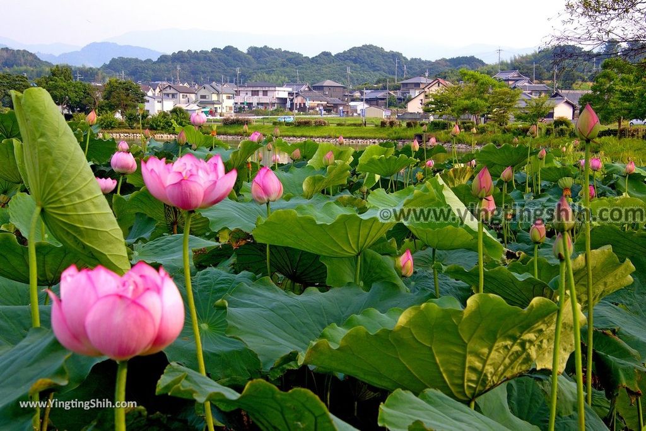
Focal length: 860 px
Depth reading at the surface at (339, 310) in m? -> 1.46 m
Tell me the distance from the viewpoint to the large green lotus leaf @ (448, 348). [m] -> 1.42 m
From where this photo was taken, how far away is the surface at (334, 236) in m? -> 1.47 m
